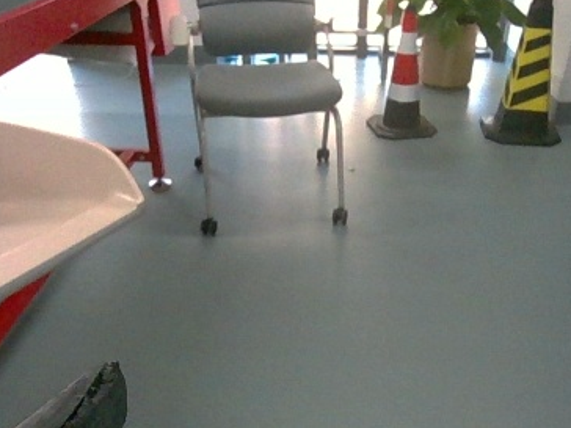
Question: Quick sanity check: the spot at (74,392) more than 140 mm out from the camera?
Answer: No.

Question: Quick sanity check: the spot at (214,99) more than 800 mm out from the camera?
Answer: Yes.

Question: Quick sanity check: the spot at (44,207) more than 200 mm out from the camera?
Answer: Yes.

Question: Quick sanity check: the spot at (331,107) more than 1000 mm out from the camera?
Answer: Yes.

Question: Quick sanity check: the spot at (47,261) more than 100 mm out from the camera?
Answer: Yes.

